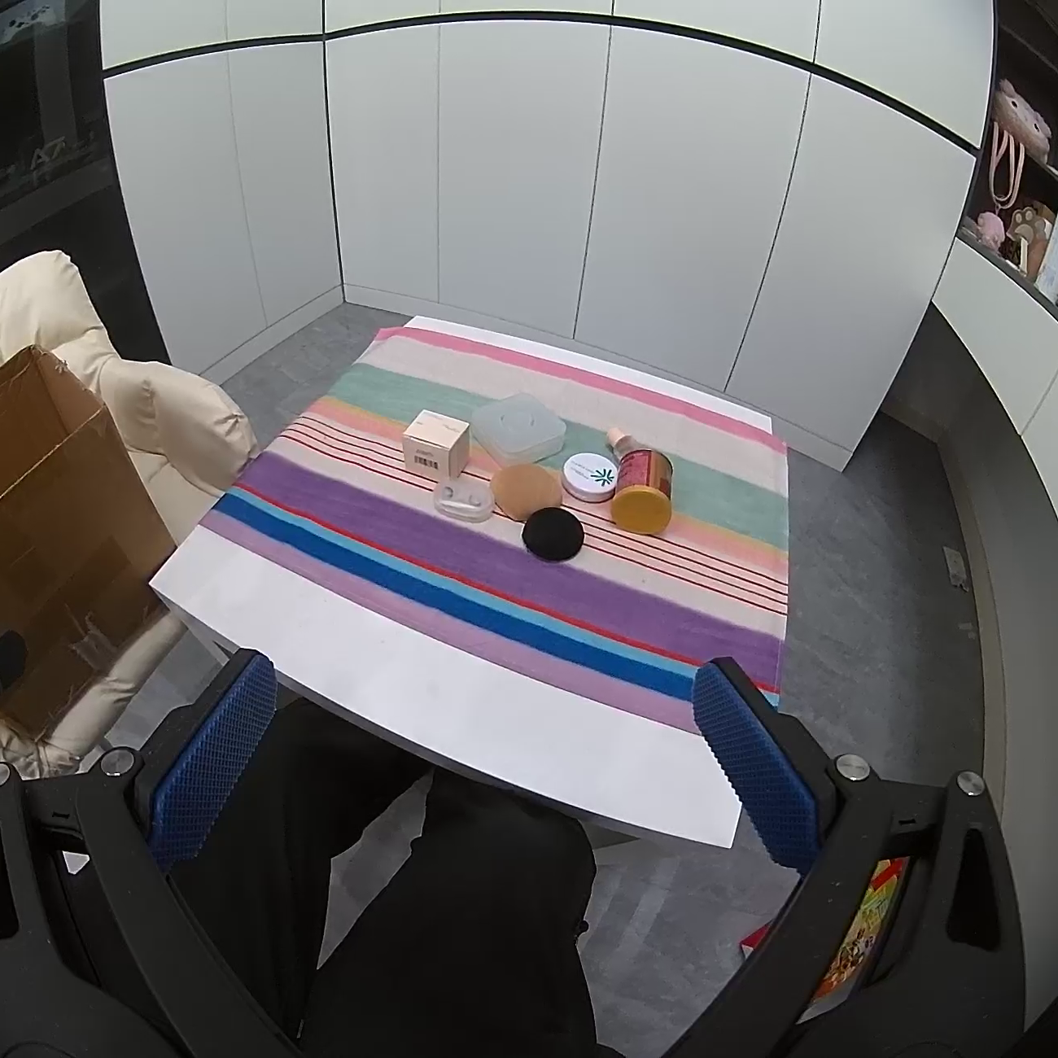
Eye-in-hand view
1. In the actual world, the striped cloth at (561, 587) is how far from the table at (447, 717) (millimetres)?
Approx. 147 mm
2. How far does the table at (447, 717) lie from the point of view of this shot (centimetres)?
Approx. 34.4 cm
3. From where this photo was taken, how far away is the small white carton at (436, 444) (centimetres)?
Approx. 45.8 cm
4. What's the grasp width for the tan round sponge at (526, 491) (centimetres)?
Approx. 6.7 cm
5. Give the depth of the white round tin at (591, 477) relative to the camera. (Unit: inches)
Approx. 19.1 in
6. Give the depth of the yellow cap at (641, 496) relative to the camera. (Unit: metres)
Approx. 0.426 m
